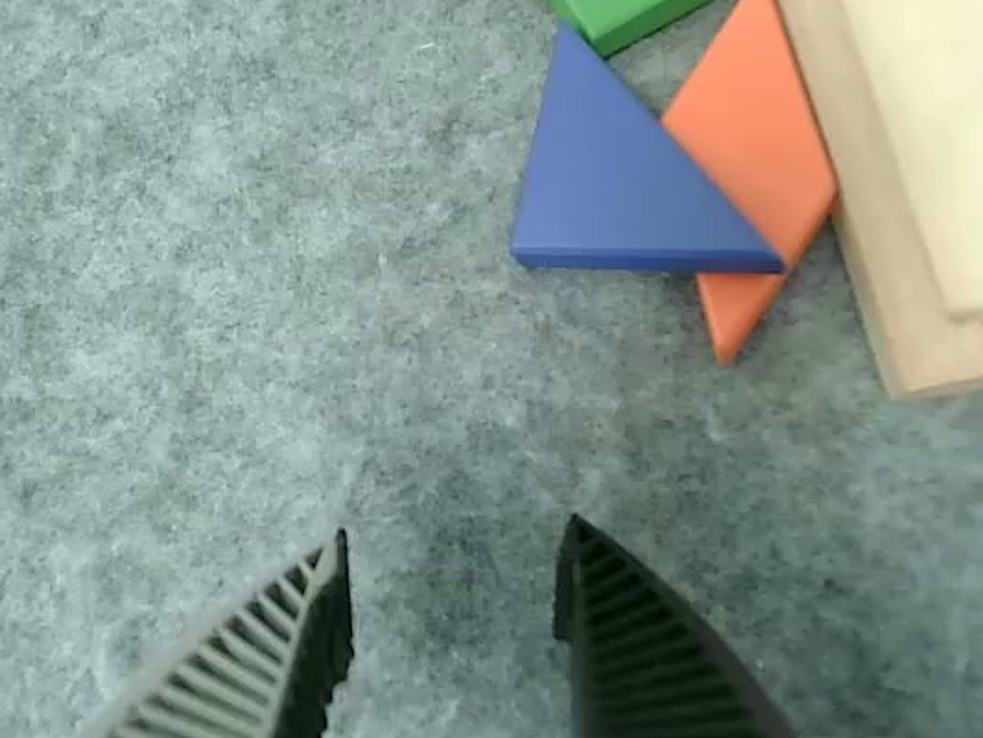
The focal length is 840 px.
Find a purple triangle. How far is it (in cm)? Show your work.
Pixel: (627, 194)
Endpoints: (538, 266), (676, 141)
Span in the image = sqrt((676 - 538)^2 + (266 - 141)^2) = 186 px
Actual span: about 3.3 cm
Depth = focal length * actual span / span in the image = 840 * 3.3 / 186 = 14.9 cm
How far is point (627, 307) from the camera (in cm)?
15.3
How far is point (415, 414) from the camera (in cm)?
15.6
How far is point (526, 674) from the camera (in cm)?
14.6
